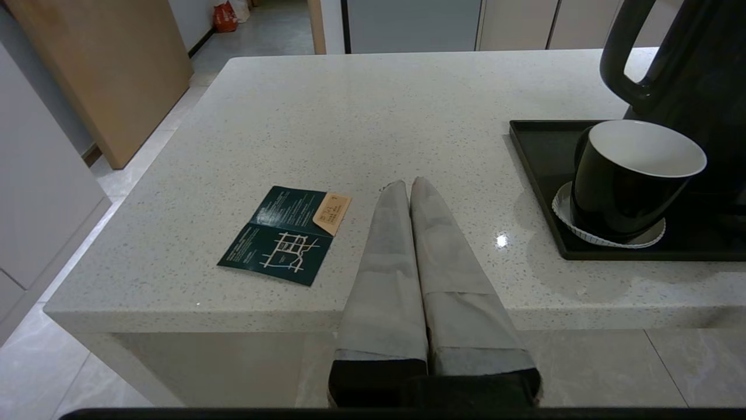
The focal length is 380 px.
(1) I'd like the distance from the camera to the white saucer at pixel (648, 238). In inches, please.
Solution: Approx. 14.1in
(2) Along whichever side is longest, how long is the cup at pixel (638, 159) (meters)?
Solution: Approx. 0.116m
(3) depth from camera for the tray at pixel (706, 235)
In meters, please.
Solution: Approx. 0.369m
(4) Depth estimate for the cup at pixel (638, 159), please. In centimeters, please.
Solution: Approx. 34.1cm
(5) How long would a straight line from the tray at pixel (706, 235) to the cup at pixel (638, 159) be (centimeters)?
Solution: Approx. 11.6cm
